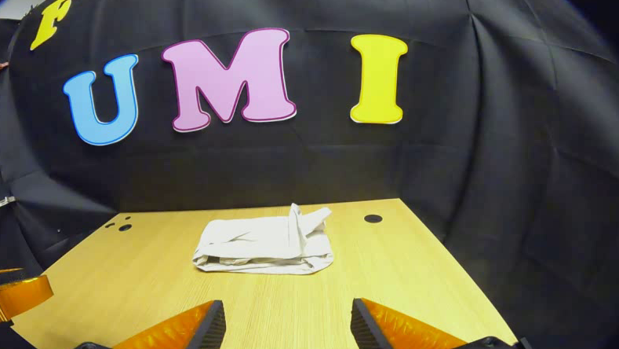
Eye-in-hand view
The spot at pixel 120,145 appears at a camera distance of 65.9 cm.
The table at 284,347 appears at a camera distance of 31.2 cm.
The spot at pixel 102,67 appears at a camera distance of 50.9 cm.
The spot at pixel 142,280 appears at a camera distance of 45.6 cm.
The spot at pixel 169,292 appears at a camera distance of 42.9 cm.
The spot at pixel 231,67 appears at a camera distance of 60.6 cm.
